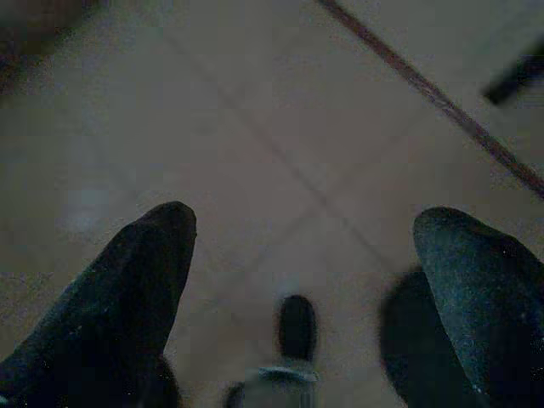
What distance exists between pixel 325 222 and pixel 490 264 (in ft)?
1.981

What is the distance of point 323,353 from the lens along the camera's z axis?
0.636m

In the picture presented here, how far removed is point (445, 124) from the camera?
0.672m

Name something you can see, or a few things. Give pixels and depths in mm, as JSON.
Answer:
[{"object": "dark grout strip", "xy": [434, 98], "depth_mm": 685}]

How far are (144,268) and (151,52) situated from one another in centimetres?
86.9

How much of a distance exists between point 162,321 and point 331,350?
2.060 ft

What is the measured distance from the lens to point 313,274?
0.657m

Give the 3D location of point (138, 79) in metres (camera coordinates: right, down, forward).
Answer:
(-0.316, -0.284, 0.809)

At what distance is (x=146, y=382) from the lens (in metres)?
0.067

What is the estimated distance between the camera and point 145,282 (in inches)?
2.67

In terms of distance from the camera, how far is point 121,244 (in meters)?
0.071

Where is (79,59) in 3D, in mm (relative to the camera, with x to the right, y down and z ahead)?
(-468, -342, 832)

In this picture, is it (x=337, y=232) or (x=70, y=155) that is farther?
(x=70, y=155)

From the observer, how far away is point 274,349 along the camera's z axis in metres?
0.648

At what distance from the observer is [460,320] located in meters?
0.078

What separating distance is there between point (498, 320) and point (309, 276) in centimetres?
60.4

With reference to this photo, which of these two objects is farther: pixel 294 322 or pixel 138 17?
pixel 138 17
